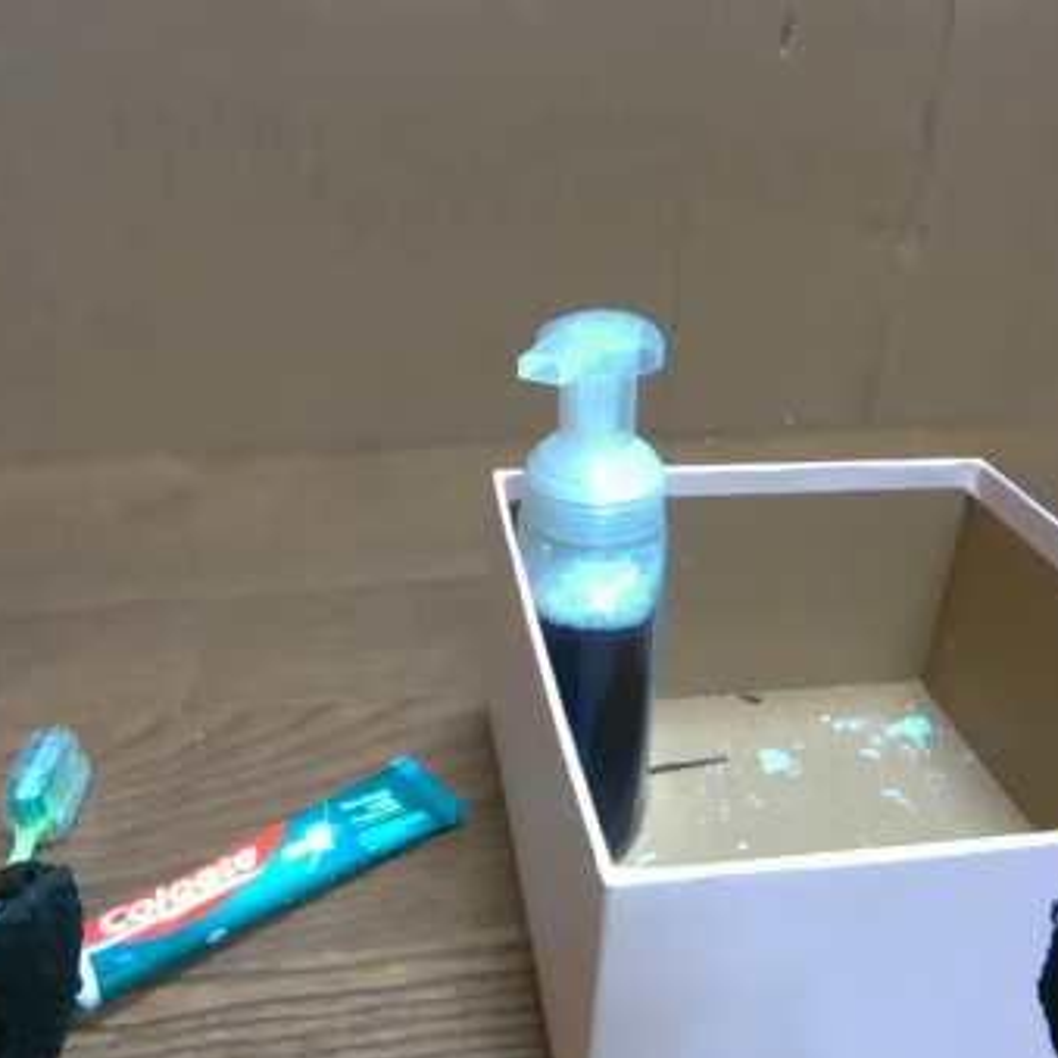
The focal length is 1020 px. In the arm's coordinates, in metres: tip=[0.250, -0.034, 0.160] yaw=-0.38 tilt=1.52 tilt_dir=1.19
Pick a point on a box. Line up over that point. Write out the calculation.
Box: pixel (788, 965)
Where the gripper would land: below the picture
Error right in the picture ~ 0.055 m
Error up in the picture ~ 0.077 m
Picture right, in the arm's axes = (cos(yaw), sin(yaw)) = (cos(-0.38), sin(-0.38)) = (0.929, -0.371)
Picture up, in the arm's axes = (-sin(yaw), cos(yaw)) = (0.371, 0.929)
Move = error right * picture right + error up * picture up = 0.055 * (0.929, -0.371) + 0.077 * (0.371, 0.929) = (0.080, 0.051) m
Goal = tip + move = (0.250, -0.034) + (0.080, 0.051) = (0.330, 0.017) m
Length of the move = sqrt(0.080**2 + 0.051**2) = 0.095 m
Lined up to begin with (within 0.02 m)? 0.095 >= 0.02, so no
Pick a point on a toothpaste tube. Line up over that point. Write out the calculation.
Toothpaste tube: pixel (310, 853)
Where the gripper would land: below the picture
Error right in the picture ~ -0.066 m
Error up in the picture ~ 0.159 m
Picture right, in the arm's axes = (cos(yaw), sin(yaw)) = (cos(-0.38), sin(-0.38)) = (0.929, -0.371)
Picture up, in the arm's axes = (-sin(yaw), cos(yaw)) = (0.371, 0.929)
Move = error right * picture right + error up * picture up = -0.066 * (0.929, -0.371) + 0.159 * (0.371, 0.929) = (-0.002, 0.172) m
Goal = tip + move = (0.250, -0.034) + (-0.002, 0.172) = (0.248, 0.138) m
Length of the move = sqrt((-0.002)**2 + 0.172**2) = 0.172 m
Lined up to begin with (within 0.02 m)? 0.172 >= 0.02, so no
